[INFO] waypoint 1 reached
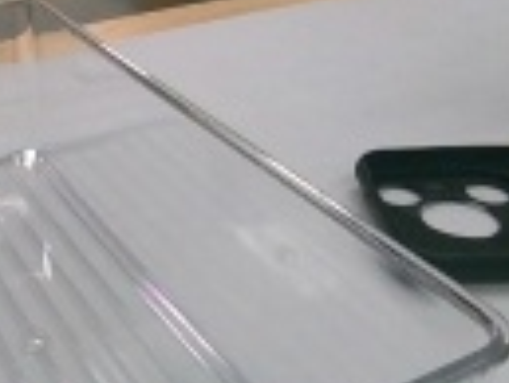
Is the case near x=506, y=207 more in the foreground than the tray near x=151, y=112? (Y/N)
N
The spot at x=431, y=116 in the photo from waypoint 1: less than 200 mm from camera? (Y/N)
N
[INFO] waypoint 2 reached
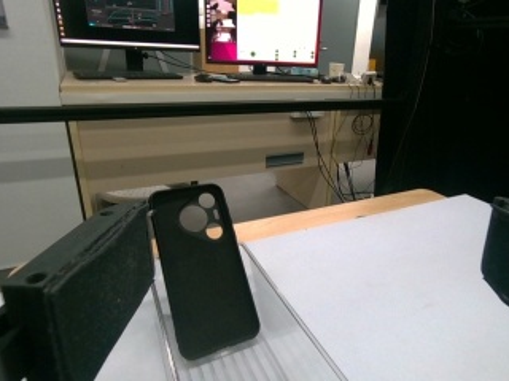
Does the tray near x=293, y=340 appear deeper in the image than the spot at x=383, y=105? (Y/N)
N
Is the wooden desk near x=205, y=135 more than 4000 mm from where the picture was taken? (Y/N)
N
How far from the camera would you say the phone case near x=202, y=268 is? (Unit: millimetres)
About 348 mm from the camera.
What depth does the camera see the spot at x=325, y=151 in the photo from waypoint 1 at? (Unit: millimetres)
Looks like 384 mm.
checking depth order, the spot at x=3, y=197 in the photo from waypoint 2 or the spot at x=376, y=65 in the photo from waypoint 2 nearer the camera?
That's the spot at x=3, y=197 in the photo from waypoint 2.
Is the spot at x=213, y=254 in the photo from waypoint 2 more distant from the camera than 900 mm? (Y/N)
N
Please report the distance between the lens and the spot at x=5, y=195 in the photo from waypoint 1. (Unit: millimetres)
The spot at x=5, y=195 in the photo from waypoint 1 sits about 333 mm away.
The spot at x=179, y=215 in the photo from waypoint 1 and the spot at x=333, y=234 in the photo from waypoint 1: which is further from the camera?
The spot at x=179, y=215 in the photo from waypoint 1, it's more distant.
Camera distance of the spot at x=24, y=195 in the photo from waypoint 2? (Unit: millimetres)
The camera is 1306 mm from the spot at x=24, y=195 in the photo from waypoint 2.
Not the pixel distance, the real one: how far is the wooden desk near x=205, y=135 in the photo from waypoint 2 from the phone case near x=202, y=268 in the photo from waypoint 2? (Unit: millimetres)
Close to 1221 mm.
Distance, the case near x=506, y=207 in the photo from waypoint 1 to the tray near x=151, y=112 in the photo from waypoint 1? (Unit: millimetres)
Roughly 156 mm in a straight line.
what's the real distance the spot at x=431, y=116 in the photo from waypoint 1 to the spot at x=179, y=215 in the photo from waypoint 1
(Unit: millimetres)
Estimated: 194 mm.
